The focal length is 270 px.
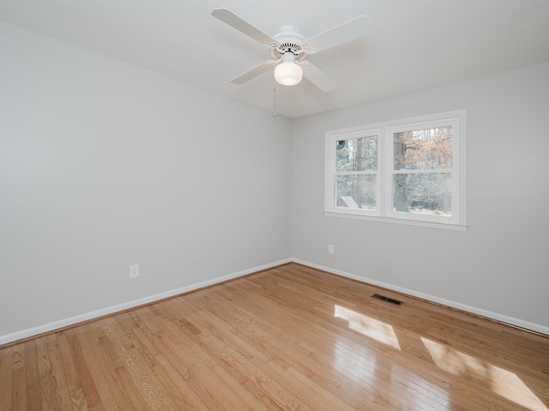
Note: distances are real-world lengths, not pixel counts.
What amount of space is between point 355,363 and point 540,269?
2.00 m

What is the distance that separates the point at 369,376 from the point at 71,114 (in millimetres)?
3310

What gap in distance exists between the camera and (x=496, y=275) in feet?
8.66

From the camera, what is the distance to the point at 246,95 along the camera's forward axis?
11.8 ft

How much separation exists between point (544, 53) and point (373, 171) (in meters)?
1.94

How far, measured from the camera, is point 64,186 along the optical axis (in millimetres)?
2526

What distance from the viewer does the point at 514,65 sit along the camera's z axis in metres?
2.42

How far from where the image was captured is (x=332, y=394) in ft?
5.60

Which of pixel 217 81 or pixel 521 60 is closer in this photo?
pixel 521 60

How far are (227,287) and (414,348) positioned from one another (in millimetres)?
2281

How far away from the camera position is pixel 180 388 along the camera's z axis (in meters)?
1.80

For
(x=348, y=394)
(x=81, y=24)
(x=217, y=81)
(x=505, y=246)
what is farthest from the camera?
(x=217, y=81)

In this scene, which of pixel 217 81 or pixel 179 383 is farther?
pixel 217 81

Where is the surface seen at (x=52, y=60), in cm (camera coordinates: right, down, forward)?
(-192, -127, 243)

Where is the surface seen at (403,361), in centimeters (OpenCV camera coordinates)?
(99, 120, 201)

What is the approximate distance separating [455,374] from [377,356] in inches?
20.9

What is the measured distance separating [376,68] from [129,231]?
3057 millimetres

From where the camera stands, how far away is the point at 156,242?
3.13 metres

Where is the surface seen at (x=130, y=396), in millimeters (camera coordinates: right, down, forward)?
(-900, 1202, 1732)

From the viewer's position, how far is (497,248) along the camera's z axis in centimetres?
263

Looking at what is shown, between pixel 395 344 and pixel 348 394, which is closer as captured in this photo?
pixel 348 394

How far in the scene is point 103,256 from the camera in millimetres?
2773

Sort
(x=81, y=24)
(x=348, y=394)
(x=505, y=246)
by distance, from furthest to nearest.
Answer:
(x=505, y=246), (x=81, y=24), (x=348, y=394)
